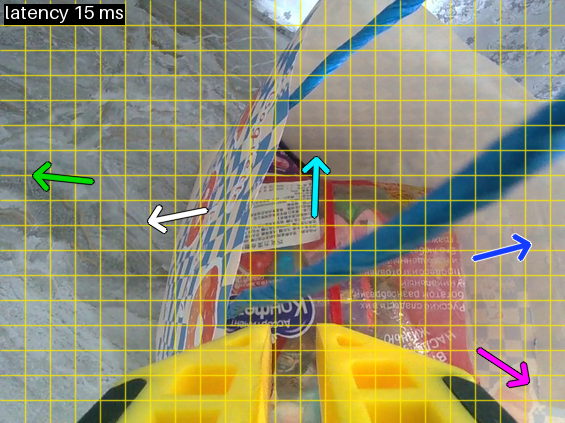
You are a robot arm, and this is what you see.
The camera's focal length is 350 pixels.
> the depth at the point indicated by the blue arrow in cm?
From where the picture was taken, the point indicated by the blue arrow is about 24.8 centimeters away.
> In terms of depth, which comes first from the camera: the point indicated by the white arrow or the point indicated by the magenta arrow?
The nearer to the camera, of the point indicated by the white arrow and the point indicated by the magenta arrow, is the point indicated by the magenta arrow.
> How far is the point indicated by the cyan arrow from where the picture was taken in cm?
Looking through the camera, the point indicated by the cyan arrow is about 37.7 centimeters away.
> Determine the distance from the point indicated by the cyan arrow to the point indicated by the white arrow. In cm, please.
From the point indicated by the cyan arrow to the point indicated by the white arrow it is 18.4 centimeters.
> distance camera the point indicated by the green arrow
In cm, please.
From the lens, the point indicated by the green arrow is about 31.1 centimeters away.
